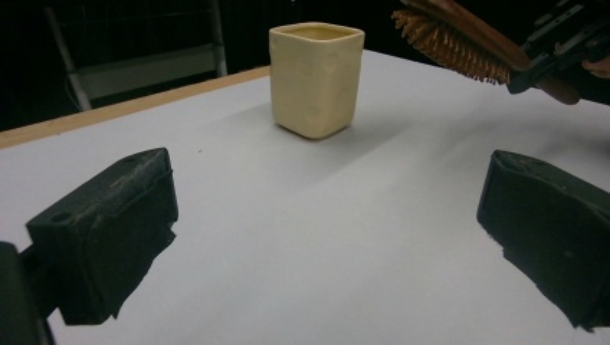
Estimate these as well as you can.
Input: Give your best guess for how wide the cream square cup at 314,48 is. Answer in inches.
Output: 3.8 in
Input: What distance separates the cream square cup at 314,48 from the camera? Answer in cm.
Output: 29.2 cm
